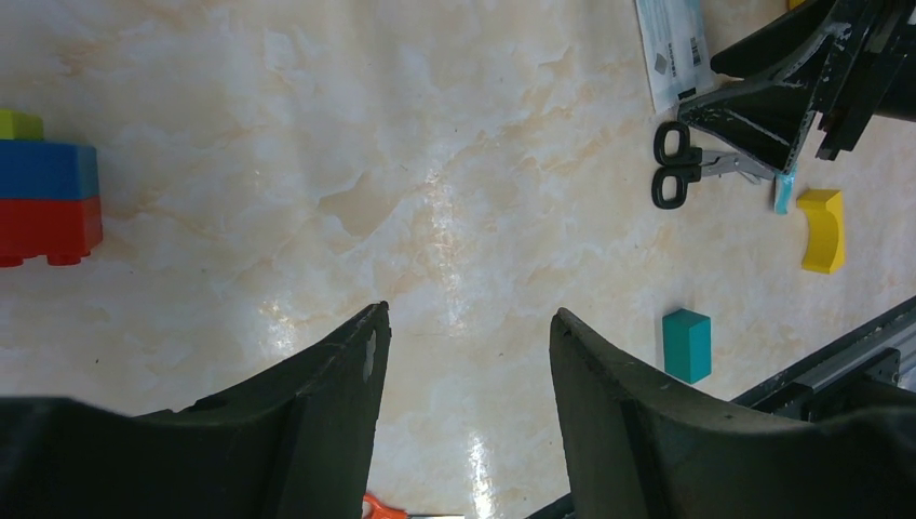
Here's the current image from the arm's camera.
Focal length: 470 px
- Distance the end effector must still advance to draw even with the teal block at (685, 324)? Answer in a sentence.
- Along where the gripper points, the separation between its tips and the teal block at (685, 324) is 10.8 centimeters.
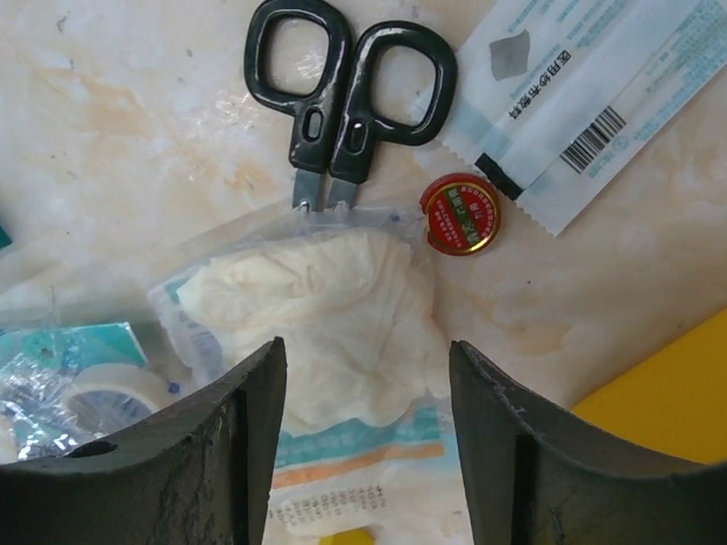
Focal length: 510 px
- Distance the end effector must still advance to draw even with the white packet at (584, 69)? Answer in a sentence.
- Along where the gripper points, the separation between its tips and the white packet at (584, 69) is 6.0 centimeters.
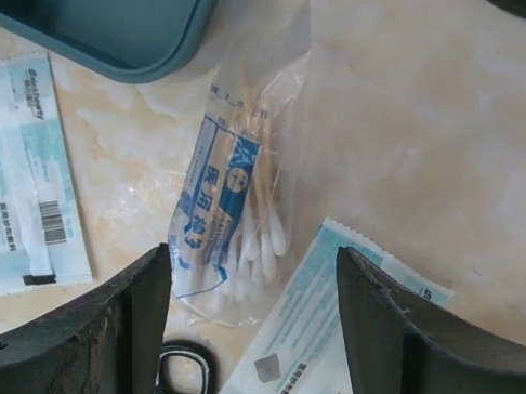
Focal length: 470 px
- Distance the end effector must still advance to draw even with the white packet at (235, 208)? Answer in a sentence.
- Along where the gripper points, the separation between its tips and the white packet at (235, 208) is 2.5 centimeters.
